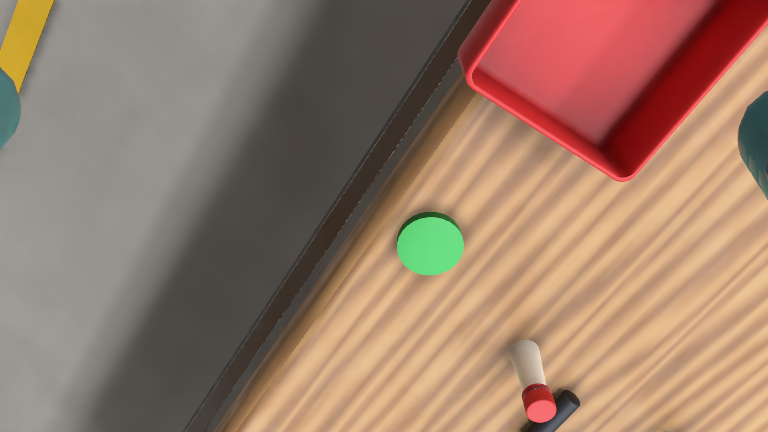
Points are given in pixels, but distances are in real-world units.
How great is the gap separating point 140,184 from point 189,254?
171mm

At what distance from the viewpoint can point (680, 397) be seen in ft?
1.643

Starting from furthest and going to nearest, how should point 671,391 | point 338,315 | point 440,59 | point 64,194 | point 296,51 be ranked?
1. point 64,194
2. point 296,51
3. point 440,59
4. point 671,391
5. point 338,315

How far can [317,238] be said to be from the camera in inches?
42.05

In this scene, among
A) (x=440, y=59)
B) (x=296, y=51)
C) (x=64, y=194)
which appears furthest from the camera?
(x=64, y=194)

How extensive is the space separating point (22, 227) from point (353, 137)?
685 millimetres

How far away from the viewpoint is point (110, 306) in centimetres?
138.4

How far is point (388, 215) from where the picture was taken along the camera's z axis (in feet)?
1.425

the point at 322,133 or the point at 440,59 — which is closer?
the point at 440,59

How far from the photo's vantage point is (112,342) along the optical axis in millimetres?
1427

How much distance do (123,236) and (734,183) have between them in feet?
3.801

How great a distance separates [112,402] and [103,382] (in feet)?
0.195

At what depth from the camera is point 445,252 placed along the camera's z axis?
433mm

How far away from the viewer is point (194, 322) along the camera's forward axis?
1.402 meters

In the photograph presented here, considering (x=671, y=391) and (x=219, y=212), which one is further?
(x=219, y=212)

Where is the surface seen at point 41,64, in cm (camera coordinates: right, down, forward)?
(-60.0, -26.5, 115.3)

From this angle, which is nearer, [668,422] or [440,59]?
[668,422]

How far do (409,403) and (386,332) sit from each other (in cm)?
6.9

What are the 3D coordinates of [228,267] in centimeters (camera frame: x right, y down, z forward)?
(-31.7, 10.5, 133.9)

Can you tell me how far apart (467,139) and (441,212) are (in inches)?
2.07

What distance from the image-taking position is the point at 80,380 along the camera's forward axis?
58.10 inches

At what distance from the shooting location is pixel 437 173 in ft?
1.371

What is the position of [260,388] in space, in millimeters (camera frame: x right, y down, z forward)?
(-95, 133, 506)
